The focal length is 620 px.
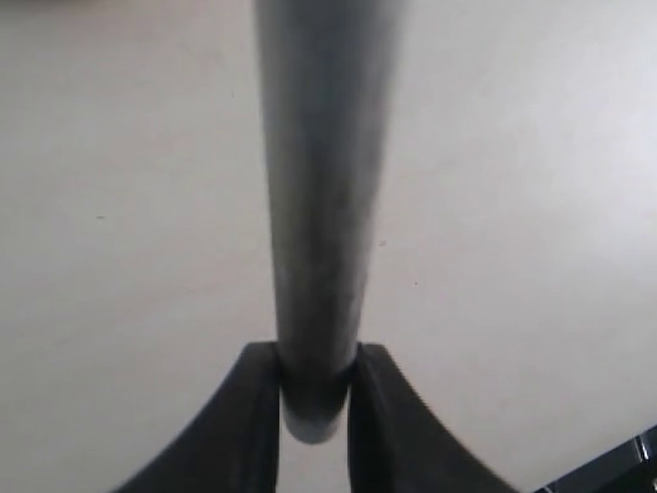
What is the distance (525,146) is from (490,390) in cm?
16.8

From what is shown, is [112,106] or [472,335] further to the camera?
[472,335]

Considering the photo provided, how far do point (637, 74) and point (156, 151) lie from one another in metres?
0.36

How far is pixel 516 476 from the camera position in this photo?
1.354 feet

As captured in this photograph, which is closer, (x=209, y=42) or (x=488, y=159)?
(x=209, y=42)

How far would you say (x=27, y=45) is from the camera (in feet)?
1.11

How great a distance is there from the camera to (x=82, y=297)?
33.8cm

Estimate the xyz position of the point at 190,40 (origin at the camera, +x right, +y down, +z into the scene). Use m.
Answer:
(-0.082, -0.123, 0.366)

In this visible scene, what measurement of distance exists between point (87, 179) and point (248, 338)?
0.13m

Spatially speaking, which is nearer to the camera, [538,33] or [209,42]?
[209,42]

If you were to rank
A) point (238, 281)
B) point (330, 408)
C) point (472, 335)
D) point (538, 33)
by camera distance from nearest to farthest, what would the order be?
point (330, 408) < point (238, 281) < point (472, 335) < point (538, 33)

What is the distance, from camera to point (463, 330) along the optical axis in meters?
0.41

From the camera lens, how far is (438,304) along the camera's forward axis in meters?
0.40

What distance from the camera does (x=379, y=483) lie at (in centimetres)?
8.4

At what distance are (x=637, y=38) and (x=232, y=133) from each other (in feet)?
1.05

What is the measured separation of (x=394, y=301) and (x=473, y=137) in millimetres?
126

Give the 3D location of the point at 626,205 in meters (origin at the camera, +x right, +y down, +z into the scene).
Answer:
(0.215, -0.030, 0.457)

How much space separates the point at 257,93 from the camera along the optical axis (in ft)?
1.23

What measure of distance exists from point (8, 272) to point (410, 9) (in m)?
0.30

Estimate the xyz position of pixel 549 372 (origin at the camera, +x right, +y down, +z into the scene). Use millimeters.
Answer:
(148, 85, 426)

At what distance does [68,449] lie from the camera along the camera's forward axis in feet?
1.09

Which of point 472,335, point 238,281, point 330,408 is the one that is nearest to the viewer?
point 330,408

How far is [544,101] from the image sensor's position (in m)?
0.44
